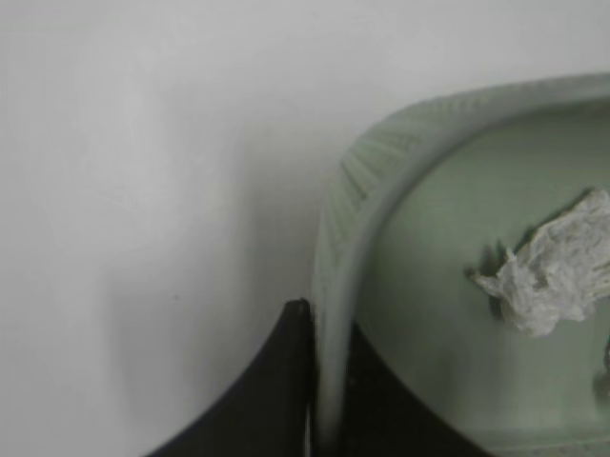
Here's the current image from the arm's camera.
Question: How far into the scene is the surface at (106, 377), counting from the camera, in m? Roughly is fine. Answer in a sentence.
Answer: The surface at (106, 377) lies at roughly 0.18 m from the camera.

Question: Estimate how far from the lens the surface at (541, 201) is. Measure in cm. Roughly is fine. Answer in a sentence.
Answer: Looking through the camera, the surface at (541, 201) is about 16 cm away.

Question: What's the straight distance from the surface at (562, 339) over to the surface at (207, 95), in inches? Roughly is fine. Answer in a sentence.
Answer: The distance separating the surface at (562, 339) and the surface at (207, 95) is roughly 6 in.

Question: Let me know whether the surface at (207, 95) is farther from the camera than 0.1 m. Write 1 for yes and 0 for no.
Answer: 1

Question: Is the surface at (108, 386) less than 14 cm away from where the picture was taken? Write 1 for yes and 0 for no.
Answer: 0

